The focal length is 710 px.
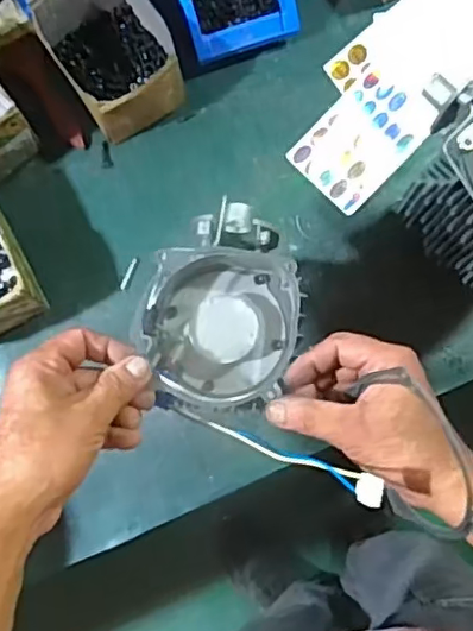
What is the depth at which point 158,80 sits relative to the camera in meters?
0.686

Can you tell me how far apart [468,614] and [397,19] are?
57.7 cm

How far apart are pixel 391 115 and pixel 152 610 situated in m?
1.094

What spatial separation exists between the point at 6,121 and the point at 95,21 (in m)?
0.174

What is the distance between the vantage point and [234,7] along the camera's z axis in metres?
0.739

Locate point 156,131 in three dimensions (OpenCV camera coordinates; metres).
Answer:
(-0.087, -0.201, 0.757)

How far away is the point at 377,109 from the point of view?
0.726 m

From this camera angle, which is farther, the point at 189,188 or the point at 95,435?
the point at 189,188

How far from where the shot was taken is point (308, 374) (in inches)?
19.82

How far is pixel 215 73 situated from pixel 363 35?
0.165 metres

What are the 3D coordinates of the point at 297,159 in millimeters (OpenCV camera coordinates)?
(65, -166, 743)

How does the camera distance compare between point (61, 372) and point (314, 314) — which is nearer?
point (61, 372)

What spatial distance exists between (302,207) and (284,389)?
290 millimetres

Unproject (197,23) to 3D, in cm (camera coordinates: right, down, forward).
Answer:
(-4.0, -30.1, 71.0)

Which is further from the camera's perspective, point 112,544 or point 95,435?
point 112,544

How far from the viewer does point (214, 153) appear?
2.475 ft

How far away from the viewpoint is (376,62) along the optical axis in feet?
2.405

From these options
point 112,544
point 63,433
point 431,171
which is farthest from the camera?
point 112,544

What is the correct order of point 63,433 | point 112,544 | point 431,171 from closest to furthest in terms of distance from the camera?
point 63,433, point 431,171, point 112,544

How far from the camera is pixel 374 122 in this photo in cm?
72.3

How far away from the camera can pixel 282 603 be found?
3.788 ft

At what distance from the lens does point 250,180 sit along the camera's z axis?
748 mm

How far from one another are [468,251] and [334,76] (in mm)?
258
